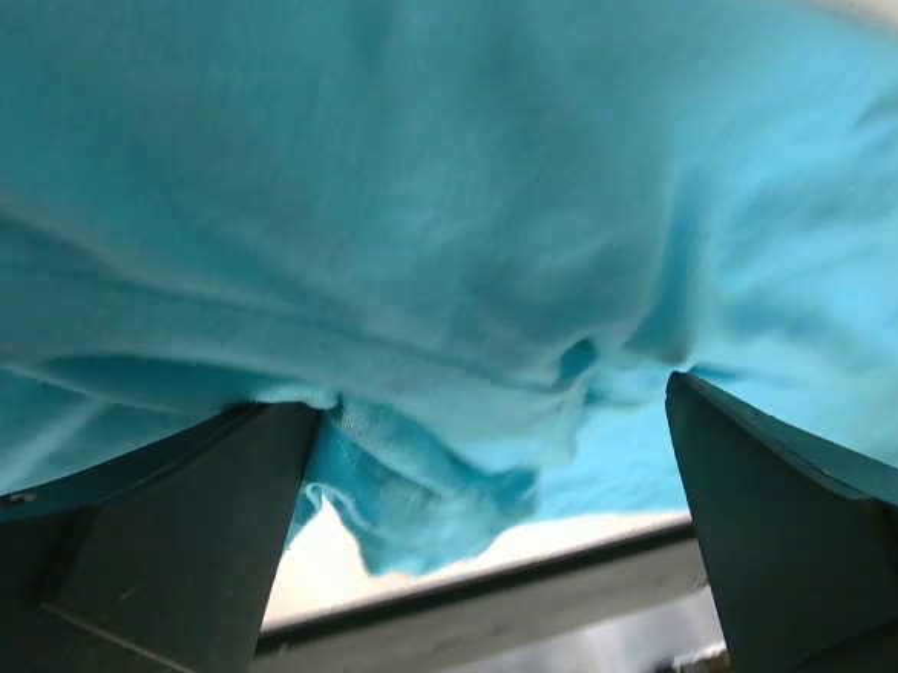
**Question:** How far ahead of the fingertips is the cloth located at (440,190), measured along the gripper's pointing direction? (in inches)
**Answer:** 0.8 in along the approach axis.

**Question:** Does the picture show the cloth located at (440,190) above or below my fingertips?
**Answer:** The cloth located at (440,190) appears above the fingertips in the picture.

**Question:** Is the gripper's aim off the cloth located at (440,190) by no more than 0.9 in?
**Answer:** no

